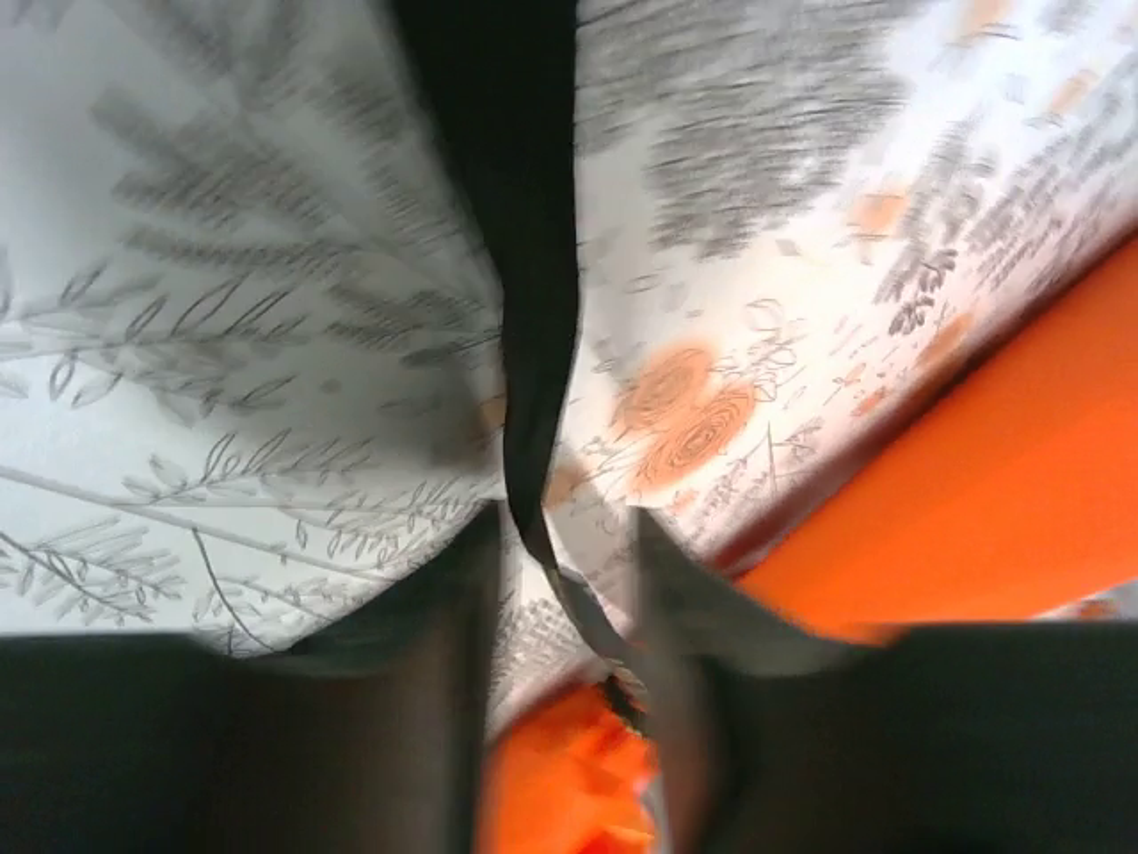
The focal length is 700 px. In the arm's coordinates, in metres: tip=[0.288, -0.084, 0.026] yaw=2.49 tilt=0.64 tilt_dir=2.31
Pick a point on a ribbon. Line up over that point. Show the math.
Ribbon: at (525, 356)
Spot straight below the gripper: (536, 476)
Offset right in the picture ≈ 0.001 m
Offset up in the picture ≈ 0.038 m
Picture right, in the arm's axes = (cos(yaw), sin(yaw)) = (cos(2.49), sin(2.49)) = (-0.795, 0.606)
Picture up, in the arm's axes = (-sin(yaw), cos(yaw)) = (-0.606, -0.795)
Move = offset right × picture right + offset up × picture up = 0.001 × (-0.795, 0.606) + 0.038 × (-0.606, -0.795) = (-0.024, -0.030) m
New position = tip + move = (0.288, -0.084) + (-0.024, -0.030) = (0.264, -0.114) m
Distance to move = √((-0.024)² + (-0.030)²) = 0.038 m
Lined up before the move (within 0.02 m)? 0.038 ≥ 0.02, so no
